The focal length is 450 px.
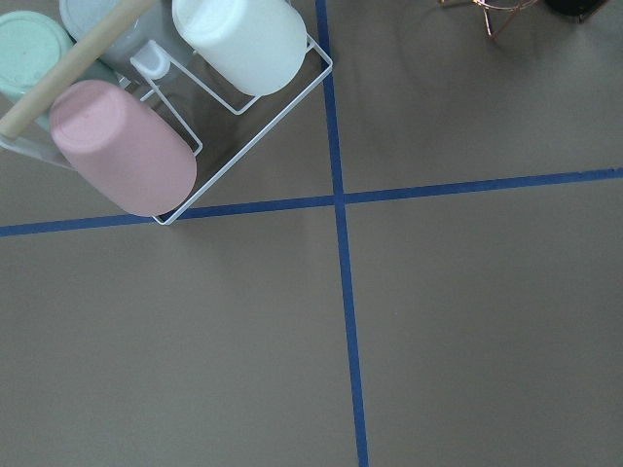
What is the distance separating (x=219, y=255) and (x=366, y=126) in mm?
191

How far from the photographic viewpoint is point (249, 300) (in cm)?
44.4

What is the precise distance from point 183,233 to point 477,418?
0.34m

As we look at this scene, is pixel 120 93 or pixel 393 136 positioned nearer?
pixel 120 93

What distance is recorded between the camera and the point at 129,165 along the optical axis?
0.31 meters

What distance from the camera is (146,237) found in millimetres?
448

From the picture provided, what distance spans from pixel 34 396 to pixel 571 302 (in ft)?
1.76

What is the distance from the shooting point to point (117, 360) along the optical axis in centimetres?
44.7

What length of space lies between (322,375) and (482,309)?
0.17m

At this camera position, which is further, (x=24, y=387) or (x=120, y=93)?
(x=24, y=387)

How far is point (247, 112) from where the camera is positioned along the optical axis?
1.464 feet

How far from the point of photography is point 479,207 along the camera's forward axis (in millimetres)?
438

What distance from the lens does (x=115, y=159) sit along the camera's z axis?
0.30 metres

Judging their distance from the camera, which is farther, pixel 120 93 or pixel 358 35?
pixel 358 35

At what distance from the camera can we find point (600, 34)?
1.432ft

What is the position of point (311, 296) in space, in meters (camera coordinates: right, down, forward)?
(0.000, 0.059, 0.442)

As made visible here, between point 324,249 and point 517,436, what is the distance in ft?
0.85

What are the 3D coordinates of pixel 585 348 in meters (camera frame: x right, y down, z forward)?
(0.263, 0.108, 0.434)

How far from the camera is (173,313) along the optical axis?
44.6 centimetres

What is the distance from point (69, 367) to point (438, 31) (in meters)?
0.49

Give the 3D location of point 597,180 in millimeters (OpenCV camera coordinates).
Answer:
(275, -54, 435)
